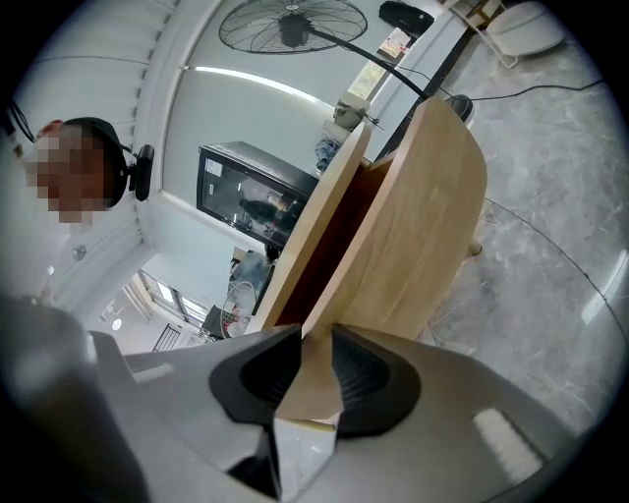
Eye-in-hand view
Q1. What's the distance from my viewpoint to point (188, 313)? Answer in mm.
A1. 3834mm

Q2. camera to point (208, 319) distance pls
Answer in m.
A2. 2.062m

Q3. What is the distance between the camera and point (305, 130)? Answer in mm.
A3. 1129mm

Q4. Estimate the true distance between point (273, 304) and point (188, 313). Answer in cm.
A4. 588.1cm

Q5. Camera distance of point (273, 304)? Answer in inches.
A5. 7.2in

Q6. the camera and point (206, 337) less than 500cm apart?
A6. yes

